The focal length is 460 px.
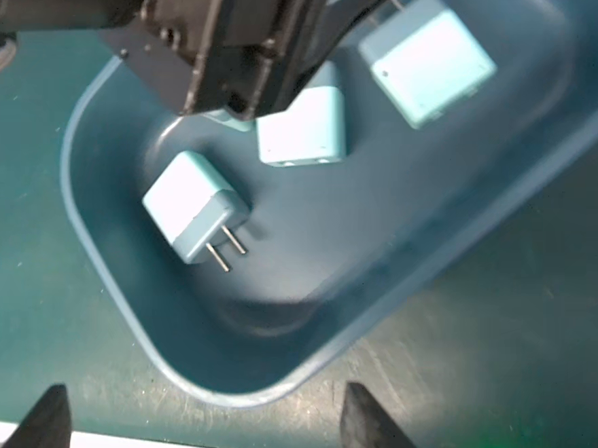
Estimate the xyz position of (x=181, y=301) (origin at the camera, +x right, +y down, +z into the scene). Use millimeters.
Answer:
(-65, 39, 248)

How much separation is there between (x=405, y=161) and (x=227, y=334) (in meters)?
0.125

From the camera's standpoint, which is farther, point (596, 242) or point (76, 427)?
point (76, 427)

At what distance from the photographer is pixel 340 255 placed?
0.829 ft

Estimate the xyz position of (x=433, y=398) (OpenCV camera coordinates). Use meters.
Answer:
(0.059, 0.075, 0.247)

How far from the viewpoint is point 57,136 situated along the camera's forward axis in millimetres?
294

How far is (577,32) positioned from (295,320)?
0.179m

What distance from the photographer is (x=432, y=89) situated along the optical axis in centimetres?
21.9

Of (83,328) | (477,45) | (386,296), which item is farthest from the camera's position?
(83,328)

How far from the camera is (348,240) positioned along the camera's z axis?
0.827 feet

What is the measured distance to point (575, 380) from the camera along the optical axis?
236 mm

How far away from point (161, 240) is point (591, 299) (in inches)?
8.15

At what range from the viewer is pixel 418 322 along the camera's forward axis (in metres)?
0.248

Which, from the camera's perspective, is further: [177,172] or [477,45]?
[177,172]

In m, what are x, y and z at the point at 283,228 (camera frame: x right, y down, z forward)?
(-0.010, 0.001, 0.259)

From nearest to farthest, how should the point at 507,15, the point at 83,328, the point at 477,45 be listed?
1. the point at 477,45
2. the point at 507,15
3. the point at 83,328

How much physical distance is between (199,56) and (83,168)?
0.525ft

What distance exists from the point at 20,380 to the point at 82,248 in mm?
97

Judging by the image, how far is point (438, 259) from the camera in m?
0.184

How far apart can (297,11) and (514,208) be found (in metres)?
0.107

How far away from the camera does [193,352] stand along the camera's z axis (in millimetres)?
225

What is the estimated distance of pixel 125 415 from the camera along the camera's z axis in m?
0.279
